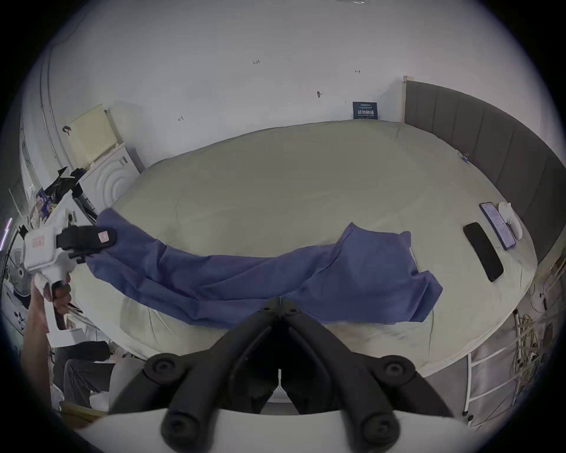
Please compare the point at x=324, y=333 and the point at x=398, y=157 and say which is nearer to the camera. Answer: The point at x=324, y=333
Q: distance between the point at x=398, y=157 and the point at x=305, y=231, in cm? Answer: 43.9 cm
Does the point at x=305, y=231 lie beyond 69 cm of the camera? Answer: No
